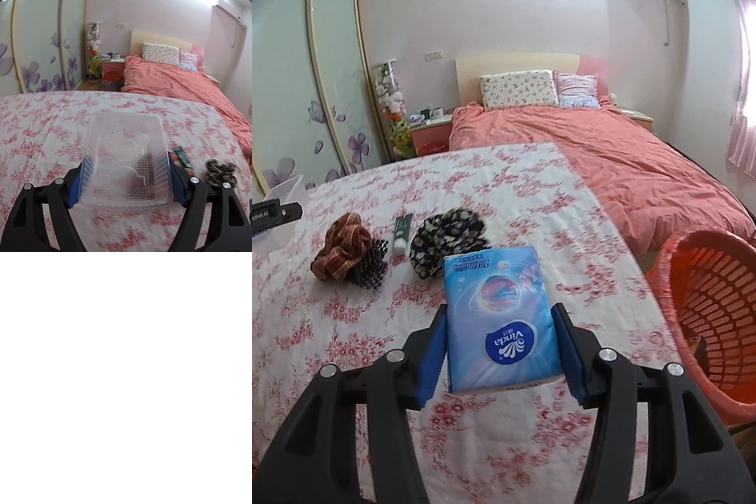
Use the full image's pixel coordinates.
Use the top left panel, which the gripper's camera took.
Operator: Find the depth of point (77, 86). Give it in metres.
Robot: Maybe 1.930 metres.
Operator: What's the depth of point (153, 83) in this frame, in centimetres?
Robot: 112.2 centimetres or so.
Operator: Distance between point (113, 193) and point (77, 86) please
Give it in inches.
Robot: About 85.0 inches.
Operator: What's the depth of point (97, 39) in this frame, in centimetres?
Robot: I'd estimate 163.1 centimetres.
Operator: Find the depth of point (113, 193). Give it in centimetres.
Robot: Point (113, 193) sits about 10.2 centimetres away.
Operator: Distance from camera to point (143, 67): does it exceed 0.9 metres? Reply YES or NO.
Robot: YES.
